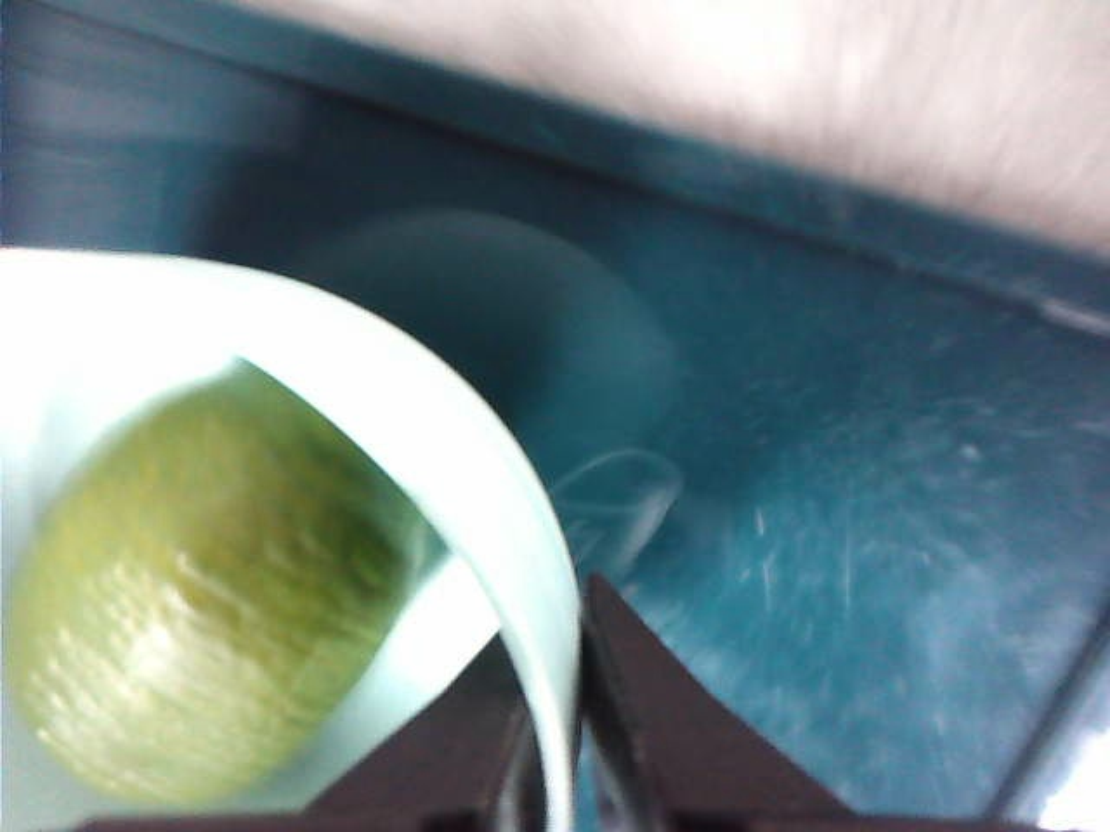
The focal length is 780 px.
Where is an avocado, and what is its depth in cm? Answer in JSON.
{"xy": [193, 609], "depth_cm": 10.4}
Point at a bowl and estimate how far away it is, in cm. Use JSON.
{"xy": [434, 434], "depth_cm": 10.3}
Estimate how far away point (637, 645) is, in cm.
9.7
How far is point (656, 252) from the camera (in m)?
0.14
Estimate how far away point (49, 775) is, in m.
0.13
